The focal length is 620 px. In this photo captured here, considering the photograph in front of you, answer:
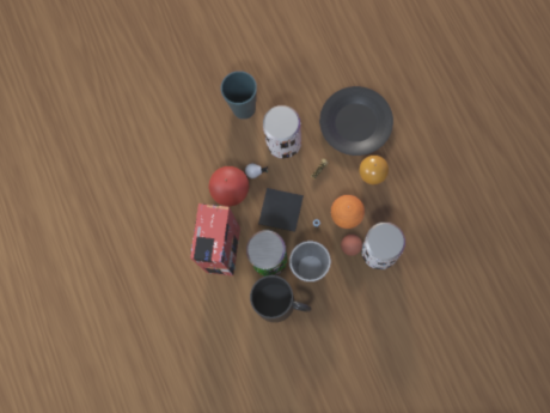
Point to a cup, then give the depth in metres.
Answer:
(239,92), 1.342 metres

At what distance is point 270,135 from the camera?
1.224m

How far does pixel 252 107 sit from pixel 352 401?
0.628 m

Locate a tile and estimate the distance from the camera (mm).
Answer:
(281, 210), 1293 mm

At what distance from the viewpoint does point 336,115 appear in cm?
133.9

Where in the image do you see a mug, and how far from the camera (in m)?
[274, 299], 1.246 m

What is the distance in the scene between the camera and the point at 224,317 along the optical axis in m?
1.248

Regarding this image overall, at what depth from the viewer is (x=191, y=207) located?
131.1cm

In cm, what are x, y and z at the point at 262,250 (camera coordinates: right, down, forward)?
(-2.3, 8.3, 116.6)

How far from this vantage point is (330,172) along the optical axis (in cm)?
131.1

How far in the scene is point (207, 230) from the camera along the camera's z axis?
1.115 meters

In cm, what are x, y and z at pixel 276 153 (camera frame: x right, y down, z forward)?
(0.4, -10.9, 130.2)

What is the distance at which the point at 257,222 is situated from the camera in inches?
50.95

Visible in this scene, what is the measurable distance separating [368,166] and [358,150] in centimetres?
6.7

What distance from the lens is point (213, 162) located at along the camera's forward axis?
1334 millimetres
